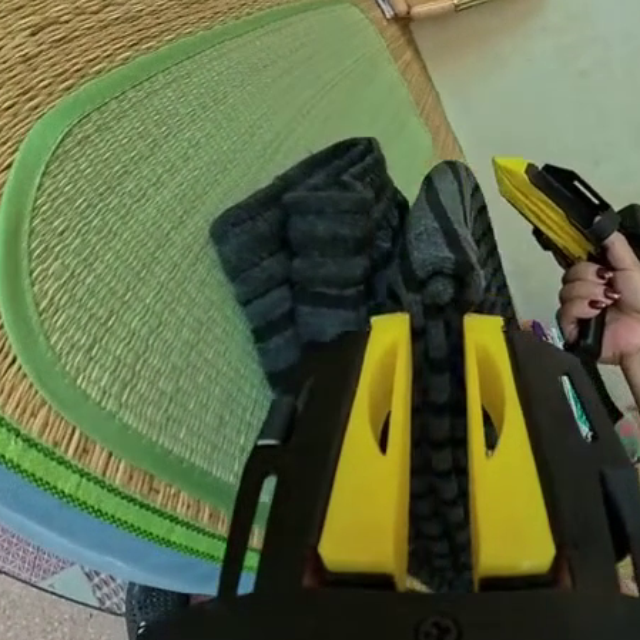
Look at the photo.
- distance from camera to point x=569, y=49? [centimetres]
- 84.8 cm
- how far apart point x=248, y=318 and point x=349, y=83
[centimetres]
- 48.0 cm
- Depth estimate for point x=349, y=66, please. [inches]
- 23.4 in
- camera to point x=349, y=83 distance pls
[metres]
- 0.580 m
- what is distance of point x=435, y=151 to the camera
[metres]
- 0.900 m
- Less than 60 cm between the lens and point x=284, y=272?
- yep
